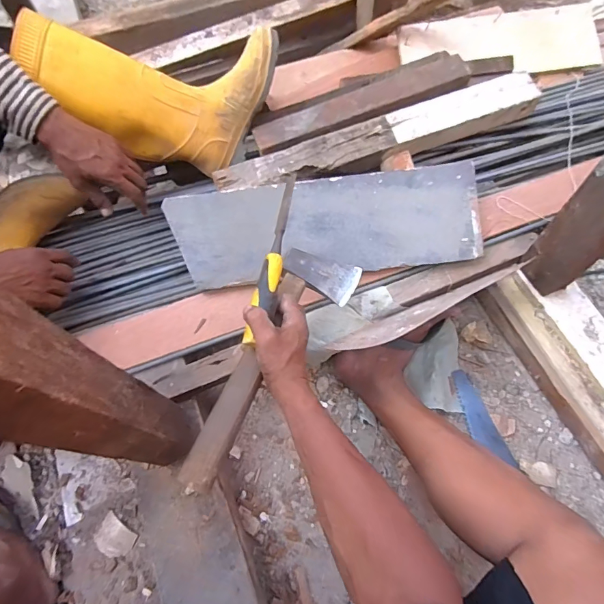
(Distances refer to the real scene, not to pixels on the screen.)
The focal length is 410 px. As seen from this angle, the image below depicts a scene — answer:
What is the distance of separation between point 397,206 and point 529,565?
49.1 centimetres

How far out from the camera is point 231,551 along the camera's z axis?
0.535 meters

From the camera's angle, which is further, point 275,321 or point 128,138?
point 128,138

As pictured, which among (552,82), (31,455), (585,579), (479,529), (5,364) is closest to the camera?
(5,364)

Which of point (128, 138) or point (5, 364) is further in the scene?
point (128, 138)

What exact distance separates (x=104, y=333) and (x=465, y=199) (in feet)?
1.985

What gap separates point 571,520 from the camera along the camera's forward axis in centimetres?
44.8

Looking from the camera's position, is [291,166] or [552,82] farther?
[552,82]

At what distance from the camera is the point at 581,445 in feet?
2.064

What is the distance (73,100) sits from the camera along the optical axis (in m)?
0.626

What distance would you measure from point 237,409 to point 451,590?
27.1 centimetres

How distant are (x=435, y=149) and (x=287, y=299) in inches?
17.28

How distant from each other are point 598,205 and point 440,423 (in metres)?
0.344

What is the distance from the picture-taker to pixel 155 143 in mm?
689

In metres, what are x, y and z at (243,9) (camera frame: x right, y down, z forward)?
(-0.121, -0.603, 0.856)

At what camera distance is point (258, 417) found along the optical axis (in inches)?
27.27

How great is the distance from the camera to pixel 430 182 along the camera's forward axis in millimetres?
661

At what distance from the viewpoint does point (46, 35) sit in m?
0.605

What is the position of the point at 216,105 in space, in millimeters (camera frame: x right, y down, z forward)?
(-140, -323, 682)

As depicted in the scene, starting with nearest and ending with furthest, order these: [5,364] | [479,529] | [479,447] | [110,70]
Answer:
[5,364] < [479,529] < [479,447] < [110,70]

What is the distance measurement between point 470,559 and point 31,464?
712mm

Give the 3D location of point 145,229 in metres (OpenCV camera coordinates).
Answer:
(-0.281, -0.131, 0.744)

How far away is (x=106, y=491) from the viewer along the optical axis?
2.113 ft
